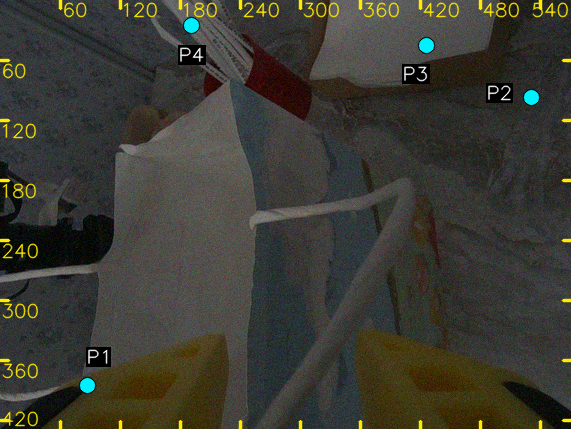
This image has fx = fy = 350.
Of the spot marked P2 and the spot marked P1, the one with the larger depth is the spot marked P2.
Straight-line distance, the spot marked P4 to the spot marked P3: 28cm.
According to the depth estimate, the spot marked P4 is 43cm from the camera.
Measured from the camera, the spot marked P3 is 34cm away.
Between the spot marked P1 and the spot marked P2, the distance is 39cm.
